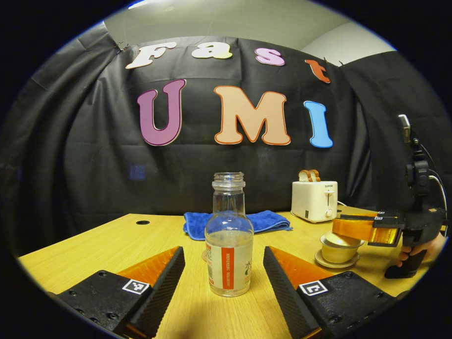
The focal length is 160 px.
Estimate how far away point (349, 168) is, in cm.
65.0
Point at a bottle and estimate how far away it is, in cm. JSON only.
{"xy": [229, 230], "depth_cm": 15.8}
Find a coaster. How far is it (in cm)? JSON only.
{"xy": [319, 258], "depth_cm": 21.3}
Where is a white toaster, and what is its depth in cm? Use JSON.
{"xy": [315, 194], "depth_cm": 45.5}
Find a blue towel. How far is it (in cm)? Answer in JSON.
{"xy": [268, 221], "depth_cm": 46.1}
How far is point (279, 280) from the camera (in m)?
0.092
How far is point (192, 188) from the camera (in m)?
0.615
